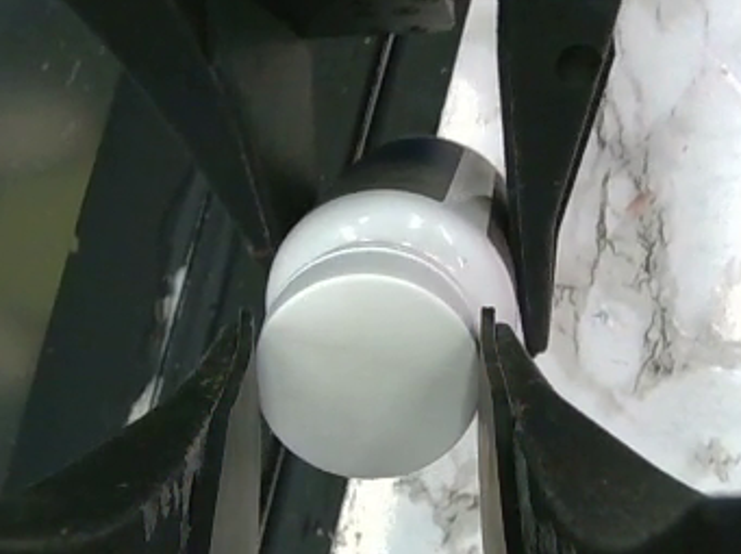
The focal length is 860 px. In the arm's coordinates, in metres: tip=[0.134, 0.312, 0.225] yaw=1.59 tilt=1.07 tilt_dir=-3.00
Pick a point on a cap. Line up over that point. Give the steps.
Cap: pixel (368, 374)
Spot straight below the gripper: (379, 345)
Offset right in the image ~ -0.001 m
Offset up in the image ~ -0.005 m
Image right, in the arm's axes = (cos(yaw), sin(yaw)) = (cos(1.59), sin(1.59)) = (-0.019, 1.000)
Image up, in the arm's axes = (-sin(yaw), cos(yaw)) = (-1.000, -0.019)
Move = offset right * image right + offset up * image up = -0.001 * (-0.019, 1.000) + (-0.005) * (-1.000, -0.019) = (0.005, -0.001) m
New position = tip + move = (0.134, 0.312) + (0.005, -0.001) = (0.139, 0.311) m
Length of the move = sqrt(0.005**2 + (-0.001)**2) = 0.005 m
Lined up to begin with (within 0.02 m)? 0.005 < 0.02, so yes
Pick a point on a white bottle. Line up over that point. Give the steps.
White bottle: pixel (381, 281)
Spot straight below the gripper: (379, 345)
Offset right in the image ~ 0.003 m
Offset up in the image ~ 0.009 m
Image right, in the arm's axes = (cos(yaw), sin(yaw)) = (cos(1.59), sin(1.59)) = (-0.019, 1.000)
Image up, in the arm's axes = (-sin(yaw), cos(yaw)) = (-1.000, -0.019)
Move = offset right * image right + offset up * image up = 0.003 * (-0.019, 1.000) + 0.009 * (-1.000, -0.019) = (-0.009, 0.003) m
New position = tip + move = (0.134, 0.312) + (-0.009, 0.003) = (0.125, 0.315) m
Length of the move = sqrt((-0.009)**2 + 0.003**2) = 0.009 m
Lined up to begin with (within 0.02 m)? 0.009 < 0.02, so yes
